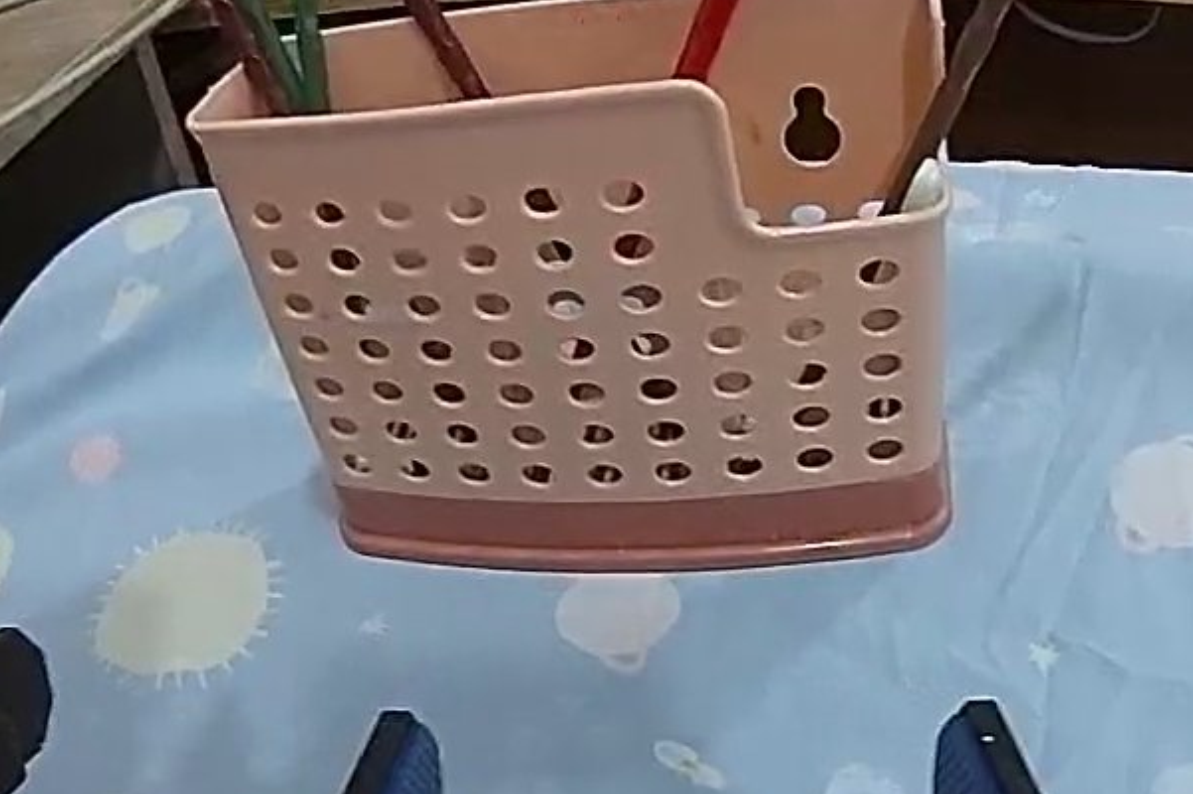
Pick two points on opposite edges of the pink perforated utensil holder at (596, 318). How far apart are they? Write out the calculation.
Actual size ≈ 15.8 cm
Opposite edges: (559, 0), (612, 568)
Size in pixels = √((612 − 559)² + (568 − 0)²) = 570 px
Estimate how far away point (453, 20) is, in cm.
31.5
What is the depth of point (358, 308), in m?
0.31
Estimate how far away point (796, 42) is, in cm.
31.0
